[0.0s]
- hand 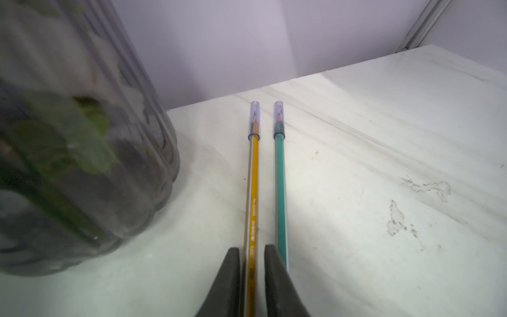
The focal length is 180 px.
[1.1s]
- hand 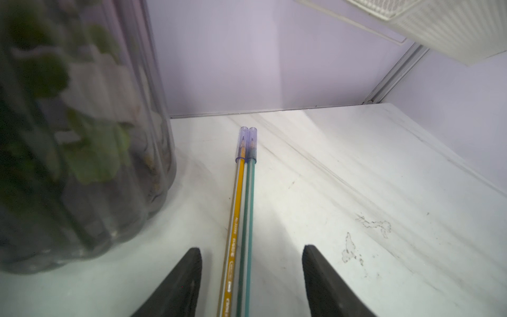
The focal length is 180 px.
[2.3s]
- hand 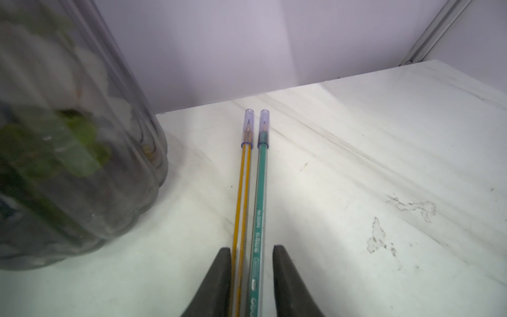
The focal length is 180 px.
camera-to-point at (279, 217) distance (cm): 12.9
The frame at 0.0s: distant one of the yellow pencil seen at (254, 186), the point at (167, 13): point at (167, 13)
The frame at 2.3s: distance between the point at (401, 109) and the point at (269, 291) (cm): 28.1
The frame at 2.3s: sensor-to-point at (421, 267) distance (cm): 12.3
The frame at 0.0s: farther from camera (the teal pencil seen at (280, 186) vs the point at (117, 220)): teal pencil seen at (280, 186)
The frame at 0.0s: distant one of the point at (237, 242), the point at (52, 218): point at (237, 242)
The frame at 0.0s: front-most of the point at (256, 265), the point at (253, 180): point at (256, 265)
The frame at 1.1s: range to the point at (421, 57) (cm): 44.6
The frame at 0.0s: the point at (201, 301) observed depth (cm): 8.9
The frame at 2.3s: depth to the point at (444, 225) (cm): 14.6
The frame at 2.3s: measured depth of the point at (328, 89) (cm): 25.2
